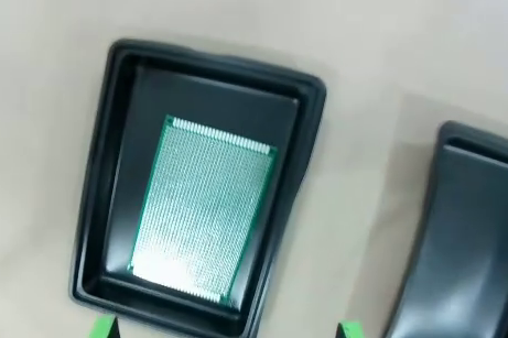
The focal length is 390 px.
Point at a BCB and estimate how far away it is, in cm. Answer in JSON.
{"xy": [201, 211], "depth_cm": 27.7}
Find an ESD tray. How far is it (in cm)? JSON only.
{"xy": [95, 180], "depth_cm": 25.4}
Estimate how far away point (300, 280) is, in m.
0.28
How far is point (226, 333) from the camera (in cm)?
27.0
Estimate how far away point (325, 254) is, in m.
0.27
